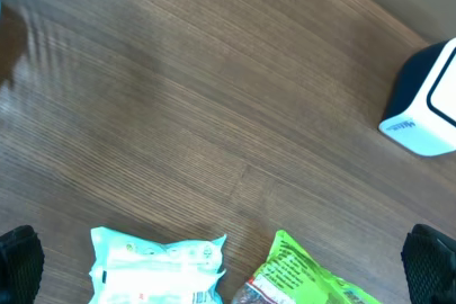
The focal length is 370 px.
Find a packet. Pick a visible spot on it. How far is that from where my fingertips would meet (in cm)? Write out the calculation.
Where the fingertips would meet: pixel (221, 245), depth ≈ 9.5 cm
Packet: pixel (154, 278), depth ≈ 31.2 cm
Ahead = object depth − fingertip depth = 31.2 − 9.5 = 21.7 cm
Right of the fingertips ≈ -6.0 cm
Down from the fingertips ≈ 10.5 cm
Distance = √(ahead² + right² + down²) = √(21.7² + (-6.0)² + 10.5²) = 24.8 cm
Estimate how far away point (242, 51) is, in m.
0.415
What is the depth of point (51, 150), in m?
0.334
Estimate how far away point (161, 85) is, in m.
0.378
